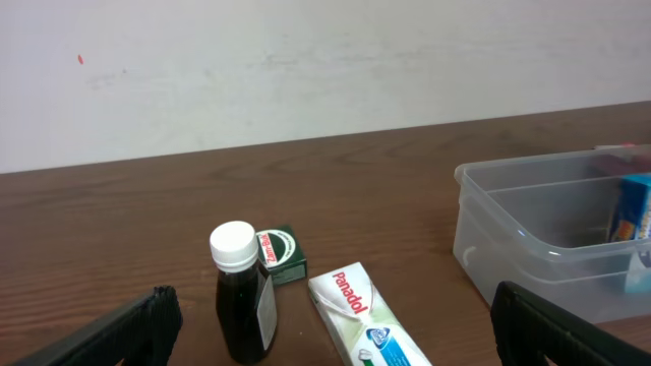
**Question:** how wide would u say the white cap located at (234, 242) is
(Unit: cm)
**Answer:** 2.8 cm

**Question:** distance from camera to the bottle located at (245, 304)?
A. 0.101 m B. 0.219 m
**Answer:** B. 0.219 m

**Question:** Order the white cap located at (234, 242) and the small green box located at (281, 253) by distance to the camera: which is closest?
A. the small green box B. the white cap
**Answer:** B. the white cap

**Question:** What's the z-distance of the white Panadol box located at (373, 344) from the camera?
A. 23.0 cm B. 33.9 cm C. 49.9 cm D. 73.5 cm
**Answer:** A. 23.0 cm

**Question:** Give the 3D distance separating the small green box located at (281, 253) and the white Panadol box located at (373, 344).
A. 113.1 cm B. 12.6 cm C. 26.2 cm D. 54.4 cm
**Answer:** B. 12.6 cm

